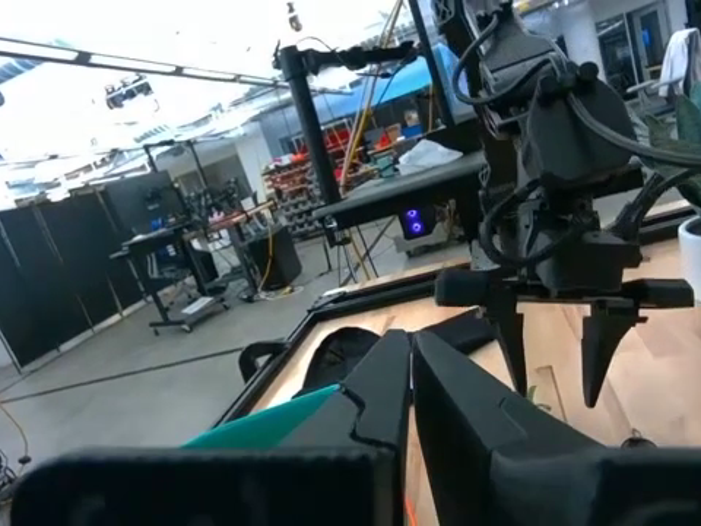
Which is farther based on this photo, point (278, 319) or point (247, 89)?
point (247, 89)

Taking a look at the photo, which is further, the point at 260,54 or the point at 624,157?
the point at 260,54

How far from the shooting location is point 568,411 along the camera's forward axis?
41.4 cm

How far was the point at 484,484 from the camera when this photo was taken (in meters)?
0.058

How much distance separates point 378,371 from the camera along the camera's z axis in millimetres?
81

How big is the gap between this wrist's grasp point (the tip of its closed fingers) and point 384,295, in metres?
0.728

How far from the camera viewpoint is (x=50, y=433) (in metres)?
3.005

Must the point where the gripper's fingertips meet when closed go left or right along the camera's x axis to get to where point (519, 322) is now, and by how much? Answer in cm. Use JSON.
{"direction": "right", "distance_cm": 11.3}

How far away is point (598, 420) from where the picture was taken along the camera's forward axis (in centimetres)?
38.9

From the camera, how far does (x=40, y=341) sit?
445.6 cm

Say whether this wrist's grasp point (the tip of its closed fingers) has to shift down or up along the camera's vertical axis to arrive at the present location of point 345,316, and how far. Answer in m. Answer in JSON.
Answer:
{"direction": "down", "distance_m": 0.075}

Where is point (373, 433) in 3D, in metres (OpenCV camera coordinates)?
(0.003, 0.022, 0.061)

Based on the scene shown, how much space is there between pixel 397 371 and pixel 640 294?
320mm

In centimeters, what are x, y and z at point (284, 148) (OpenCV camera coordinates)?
(-74.5, -129.2, 537.4)

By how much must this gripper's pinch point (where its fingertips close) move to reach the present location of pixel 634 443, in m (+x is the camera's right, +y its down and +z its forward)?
(0.202, 0.117, 0.239)

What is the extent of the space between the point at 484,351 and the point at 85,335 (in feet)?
16.827

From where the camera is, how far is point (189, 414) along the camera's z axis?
2631 mm

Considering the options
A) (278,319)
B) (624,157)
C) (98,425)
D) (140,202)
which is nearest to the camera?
(624,157)

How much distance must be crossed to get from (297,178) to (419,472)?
454.6 centimetres

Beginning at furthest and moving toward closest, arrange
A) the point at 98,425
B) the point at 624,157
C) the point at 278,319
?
1. the point at 278,319
2. the point at 98,425
3. the point at 624,157

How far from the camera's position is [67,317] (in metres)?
4.663

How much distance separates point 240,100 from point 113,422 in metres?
3.674

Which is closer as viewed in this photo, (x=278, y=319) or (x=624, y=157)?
(x=624, y=157)

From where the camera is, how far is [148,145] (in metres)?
5.157

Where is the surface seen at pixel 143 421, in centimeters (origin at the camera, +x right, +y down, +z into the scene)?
(-118.5, 91.0, 273.0)

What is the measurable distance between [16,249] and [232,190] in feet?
6.648

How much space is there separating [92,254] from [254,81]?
2506 millimetres
